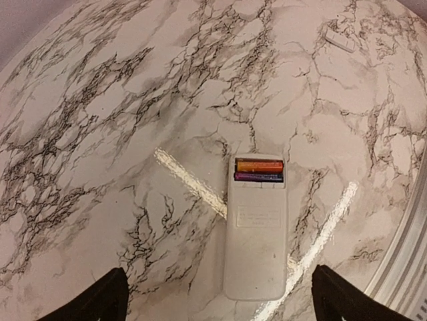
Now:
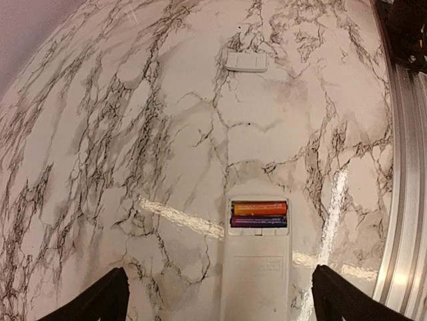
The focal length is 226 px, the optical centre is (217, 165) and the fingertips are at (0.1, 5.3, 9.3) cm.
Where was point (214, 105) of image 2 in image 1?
[313, 57]
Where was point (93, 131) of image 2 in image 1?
[204, 36]
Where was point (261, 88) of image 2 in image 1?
[347, 62]
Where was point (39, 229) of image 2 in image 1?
[117, 95]
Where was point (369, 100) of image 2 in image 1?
[417, 105]
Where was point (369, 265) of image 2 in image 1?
[395, 213]
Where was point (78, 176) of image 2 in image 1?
[181, 63]
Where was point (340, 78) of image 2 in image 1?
[401, 81]
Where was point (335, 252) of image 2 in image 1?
[375, 189]
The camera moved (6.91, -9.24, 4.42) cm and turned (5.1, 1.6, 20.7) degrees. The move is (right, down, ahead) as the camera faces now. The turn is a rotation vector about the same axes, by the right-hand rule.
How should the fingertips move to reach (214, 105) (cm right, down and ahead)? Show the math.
Match in image 1: (313, 57)
Lens distortion: too large to triangulate
Depth ≈ 23.5 cm
Right of the camera ≈ -0.3 cm
Down from the camera ≈ -6.4 cm
From the fingertips = (right, down, depth) − fingertips = (-0.3, -6.4, 23.5) − (0.1, 5.3, 9.3) = (-0.4, -11.7, 14.2) cm
Would closing now pinch that exact spot? no
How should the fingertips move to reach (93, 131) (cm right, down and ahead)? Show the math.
Match in image 1: (204, 36)
Lens distortion: too large to triangulate
Depth ≈ 24.6 cm
Right of the camera ≈ -15.2 cm
Down from the camera ≈ -4.2 cm
From the fingertips = (right, down, depth) − fingertips = (-15.2, -4.2, 24.6) − (0.1, 5.3, 9.3) = (-15.3, -9.5, 15.3) cm
Would closing now pinch that exact spot? no
